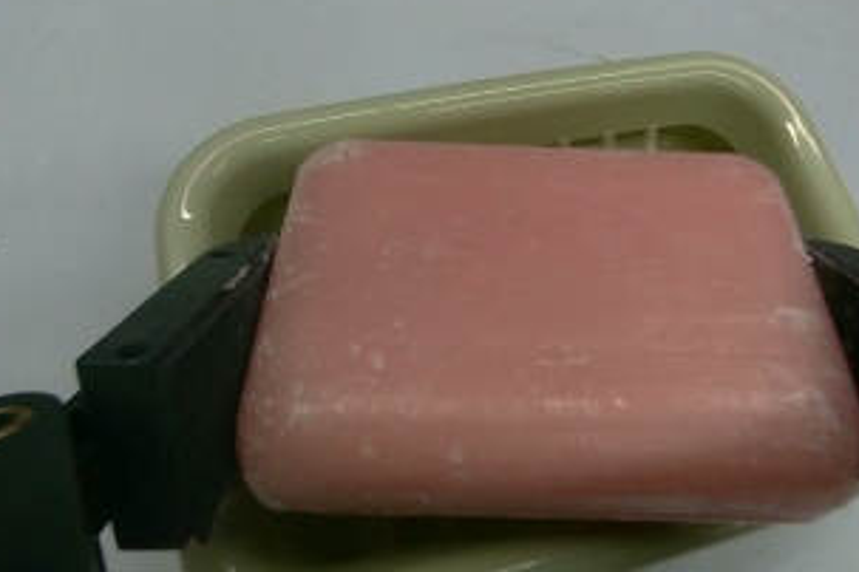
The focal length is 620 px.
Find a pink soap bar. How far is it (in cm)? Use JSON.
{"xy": [545, 352], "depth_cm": 7.0}
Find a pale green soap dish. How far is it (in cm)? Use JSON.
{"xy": [695, 100], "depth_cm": 12.5}
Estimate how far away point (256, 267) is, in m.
0.082
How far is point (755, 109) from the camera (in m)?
0.123
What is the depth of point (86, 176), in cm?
13.6
